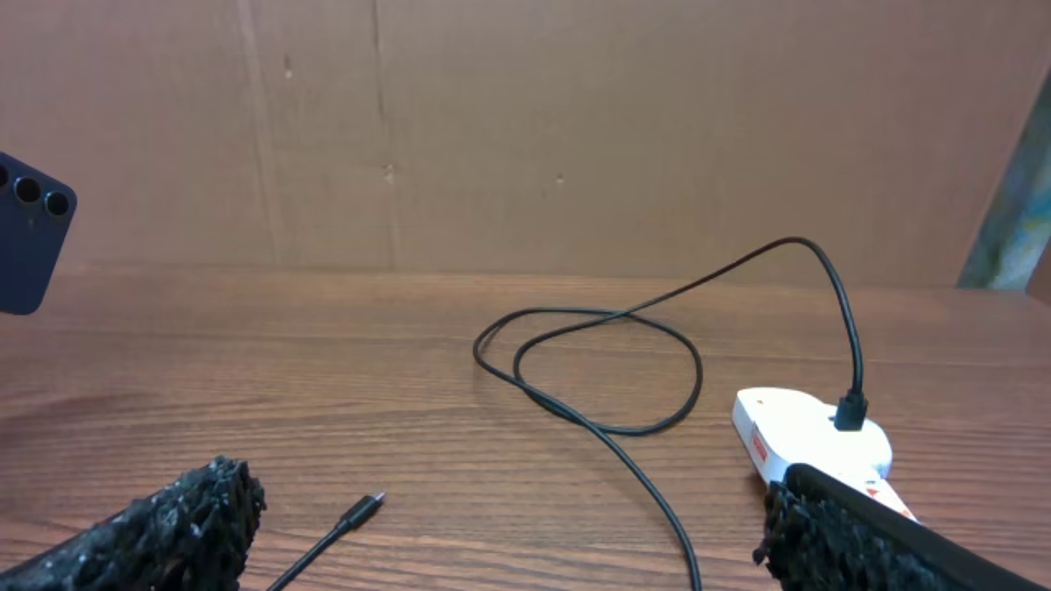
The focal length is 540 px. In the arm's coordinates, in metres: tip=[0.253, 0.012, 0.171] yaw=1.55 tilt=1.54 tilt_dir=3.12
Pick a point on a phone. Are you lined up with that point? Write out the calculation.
Phone: pixel (38, 199)
Spot straight below the gripper: below the image
Gap right in the image ≈ -0.278 m
Gap up in the image ≈ 0.226 m
Image right, in the arm's axes = (cos(yaw), sin(yaw)) = (cos(1.55), sin(1.55)) = (0.021, 1.000)
Image up, in the arm's axes = (-sin(yaw), cos(yaw)) = (-1.000, 0.021)
Move = gap right × image right + gap up × image up = -0.278 × (0.021, 1.000) + 0.226 × (-1.000, 0.021) = (-0.232, -0.273) m
Target = tip + move = (0.253, 0.012) + (-0.232, -0.273) = (0.021, -0.261) m
Distance to move = √((-0.232)² + (-0.273)²) = 0.358 m
Lined up (within 0.02 m)? 0.358 ≥ 0.02, so no
